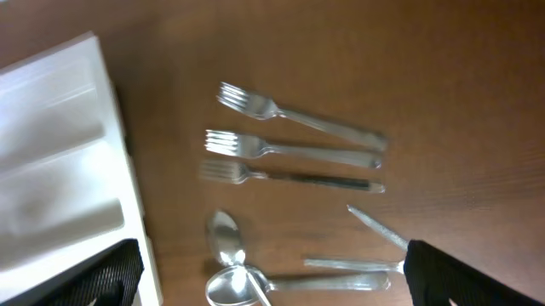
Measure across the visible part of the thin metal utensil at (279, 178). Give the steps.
True span ≈ 20.6 cm
Opposite edges: (200, 168), (382, 192)
Span in pixels = √((382 − 200)² + (192 − 168)²) = 184 px
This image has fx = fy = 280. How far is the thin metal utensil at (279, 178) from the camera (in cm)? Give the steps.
Depth = focal length × true span ÷ span in pixels = 280 × 20.6 ÷ 184 = 31.3 cm
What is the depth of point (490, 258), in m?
0.27
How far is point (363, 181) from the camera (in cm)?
29.7
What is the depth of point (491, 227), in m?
0.27
